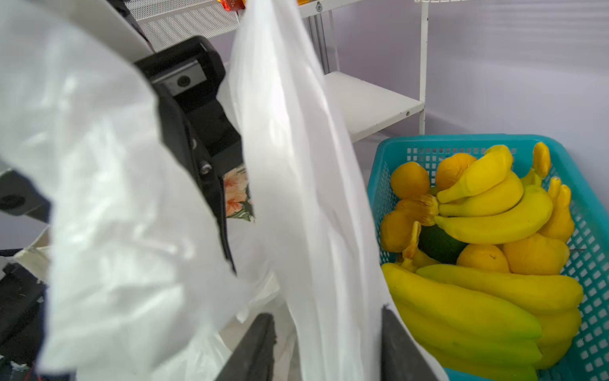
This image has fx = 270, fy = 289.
The point at (498, 62) farther than the point at (607, 90) by in centimeters? Return JSON.
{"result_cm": 9.3}
The point at (516, 140) — depth in centimeters? Return JSON.
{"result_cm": 38.7}
From this vantage point, how far off is the point at (601, 243) in centimeters? Return JSON.
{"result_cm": 25.7}
